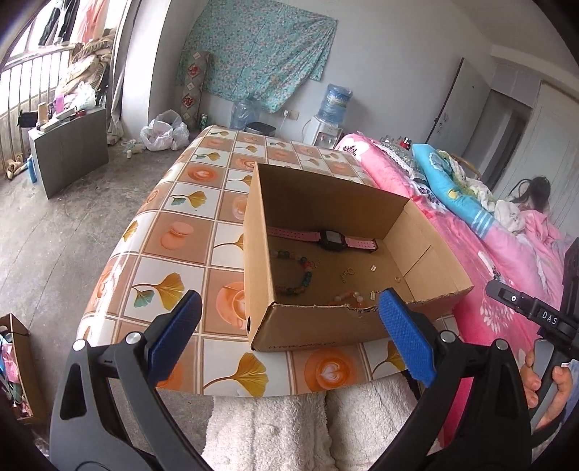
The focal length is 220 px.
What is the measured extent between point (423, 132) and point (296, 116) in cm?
156.6

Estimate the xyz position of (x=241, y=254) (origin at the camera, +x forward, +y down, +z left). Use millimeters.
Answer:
(315, 34, 72)

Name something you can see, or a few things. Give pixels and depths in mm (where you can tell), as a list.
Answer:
- dark cabinet (68, 152)
- pink-strapped black watch (331, 239): 375 mm
- open cardboard box (307, 328): 179 mm
- multicoloured bead bracelet (302, 279)
- pink bed (506, 253)
- orange bead bracelet (347, 299)

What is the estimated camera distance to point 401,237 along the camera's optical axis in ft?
1.32

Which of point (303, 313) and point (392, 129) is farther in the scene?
point (392, 129)

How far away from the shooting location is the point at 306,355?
8.96 inches

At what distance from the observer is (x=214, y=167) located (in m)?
0.47

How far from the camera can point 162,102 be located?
4.665 feet

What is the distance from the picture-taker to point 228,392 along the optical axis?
17.2 cm

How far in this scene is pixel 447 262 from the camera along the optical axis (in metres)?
0.29

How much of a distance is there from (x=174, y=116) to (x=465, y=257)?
2033 millimetres

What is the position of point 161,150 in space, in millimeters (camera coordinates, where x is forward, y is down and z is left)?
(1384, -597, 971)

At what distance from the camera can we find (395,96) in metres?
1.89

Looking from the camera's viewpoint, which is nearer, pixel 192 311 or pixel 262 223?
pixel 192 311

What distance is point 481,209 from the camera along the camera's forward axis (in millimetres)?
624

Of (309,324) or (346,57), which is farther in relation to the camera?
(346,57)

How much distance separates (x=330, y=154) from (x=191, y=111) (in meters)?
1.57

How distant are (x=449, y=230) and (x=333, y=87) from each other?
175.7 centimetres
